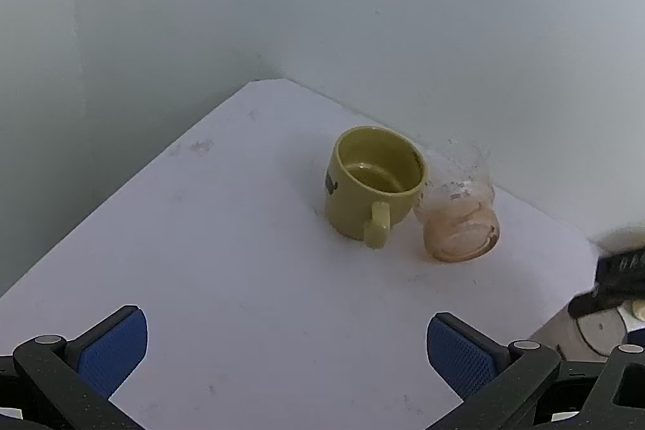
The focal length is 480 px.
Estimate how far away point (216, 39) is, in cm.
62.3
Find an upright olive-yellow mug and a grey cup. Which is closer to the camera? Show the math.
Upright olive-yellow mug: at (373, 191), depth ≈ 39.2 cm
Grey cup: at (595, 328), depth ≈ 30.7 cm
Comparison: 30.7 < 39.2
Closer to the camera: grey cup
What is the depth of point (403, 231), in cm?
47.2
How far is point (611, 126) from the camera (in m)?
0.424
